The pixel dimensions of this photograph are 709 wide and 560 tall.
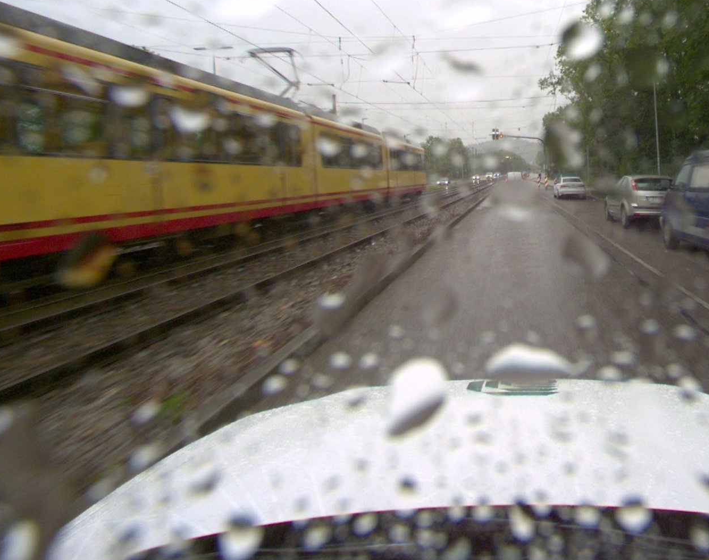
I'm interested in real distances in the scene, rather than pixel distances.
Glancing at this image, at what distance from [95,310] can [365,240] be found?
20.4ft

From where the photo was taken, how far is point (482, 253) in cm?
1056

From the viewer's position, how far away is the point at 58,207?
8.57 meters

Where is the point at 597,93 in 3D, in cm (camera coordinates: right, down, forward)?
(1896, -1417, 3905)

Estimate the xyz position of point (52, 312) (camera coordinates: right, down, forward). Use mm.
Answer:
(-3420, 273, 7997)

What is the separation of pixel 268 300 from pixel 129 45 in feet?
17.7

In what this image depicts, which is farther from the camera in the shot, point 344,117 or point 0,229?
point 344,117

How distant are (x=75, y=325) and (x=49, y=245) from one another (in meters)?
1.86

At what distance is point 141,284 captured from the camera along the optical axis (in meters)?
9.47

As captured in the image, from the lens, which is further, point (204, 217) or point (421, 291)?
point (204, 217)

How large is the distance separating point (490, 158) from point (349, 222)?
40.6 metres

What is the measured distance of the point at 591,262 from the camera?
28.8ft

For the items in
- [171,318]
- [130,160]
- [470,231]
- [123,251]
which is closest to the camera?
[171,318]

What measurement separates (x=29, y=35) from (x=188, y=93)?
3431mm

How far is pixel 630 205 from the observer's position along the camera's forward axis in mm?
13479

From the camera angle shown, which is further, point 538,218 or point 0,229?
point 538,218

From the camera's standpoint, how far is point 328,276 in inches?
343

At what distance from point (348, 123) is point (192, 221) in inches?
435

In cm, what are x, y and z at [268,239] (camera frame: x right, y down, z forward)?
(-209, -114, 1579)

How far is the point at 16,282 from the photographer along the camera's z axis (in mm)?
8473

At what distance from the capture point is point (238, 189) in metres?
13.0

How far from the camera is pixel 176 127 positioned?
11.0m

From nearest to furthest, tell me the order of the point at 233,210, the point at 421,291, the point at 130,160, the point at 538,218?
the point at 421,291, the point at 130,160, the point at 233,210, the point at 538,218
